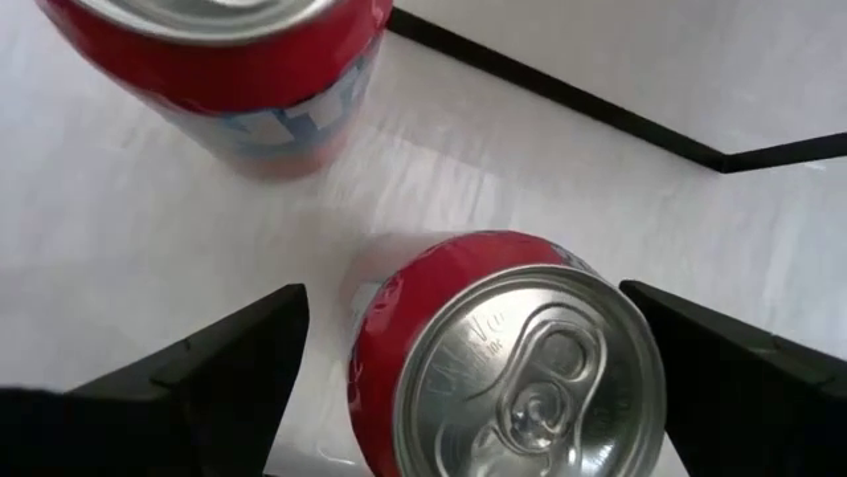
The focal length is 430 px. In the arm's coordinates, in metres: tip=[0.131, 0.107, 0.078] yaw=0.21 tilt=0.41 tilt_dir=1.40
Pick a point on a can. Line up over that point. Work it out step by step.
Can: pixel (507, 375)
Where the gripper would land: (462, 312)
Error right in the picture ≈ 0.000 m
Error up in the picture ≈ -0.007 m
Picture right, in the arm's axes = (cos(yaw), sin(yaw)) = (cos(0.21), sin(0.21)) = (0.978, 0.208)
Picture up, in the arm's axes = (-sin(yaw), cos(yaw)) = (-0.208, 0.978)
Move = error right × picture right + error up × picture up = 0.000 × (0.978, 0.208) + (-0.007) × (-0.208, 0.978) = (0.001, -0.007) m
Goal = tip + move = (0.131, 0.107) + (0.001, -0.007) = (0.132, 0.100) m
Distance to move = √(0.001² + (-0.007)²) = 0.007 m
Lined up before moving (within 0.02 m)? 0.007 < 0.02, so yes
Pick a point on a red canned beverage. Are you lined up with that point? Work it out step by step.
Red canned beverage: pixel (248, 68)
Where the gripper would land: (462, 312)
Error right in the picture ≈ -0.044 m
Error up in the picture ≈ 0.043 m
Picture right, in the arm's axes = (cos(yaw), sin(yaw)) = (cos(0.21), sin(0.21)) = (0.978, 0.208)
Picture up, in the arm's axes = (-sin(yaw), cos(yaw)) = (-0.208, 0.978)
Move = error right × picture right + error up × picture up = -0.044 × (0.978, 0.208) + 0.043 × (-0.208, 0.978) = (-0.052, 0.033) m
Goal = tip + move = (0.131, 0.107) + (-0.052, 0.033) = (0.079, 0.140) m
Distance to move = √((-0.052)² + 0.033²) = 0.062 m
Lined up (within 0.02 m)? 0.062 ≥ 0.02, so no
